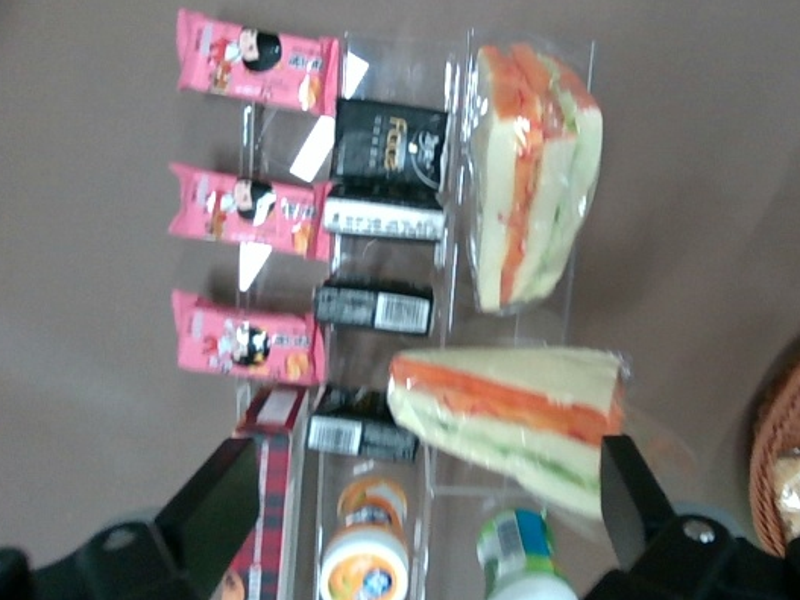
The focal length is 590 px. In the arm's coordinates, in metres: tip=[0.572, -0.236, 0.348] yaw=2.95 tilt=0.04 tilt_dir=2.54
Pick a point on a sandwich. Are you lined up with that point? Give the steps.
Sandwich: pixel (509, 416)
Going straight down, the gripper lands at: (445, 243)
Gap right in the image ≈ 0.033 m
Gap up in the image ≈ -0.059 m
Image right, in the arm's axes = (cos(yaw), sin(yaw)) = (cos(2.95), sin(2.95)) = (-0.982, 0.190)
Image up, in the arm's axes = (-sin(yaw), cos(yaw)) = (-0.190, -0.982)
Move = gap right × image right + gap up × image up = 0.033 × (-0.982, 0.190) + (-0.059) × (-0.190, -0.982) = (-0.021, 0.064) m
Goal = tip + move = (0.572, -0.236) + (-0.021, 0.064) = (0.551, -0.172) m
Distance to move = √((-0.021)² + 0.064²) = 0.067 m
Lined up (within 0.02 m)? 0.067 ≥ 0.02, so no
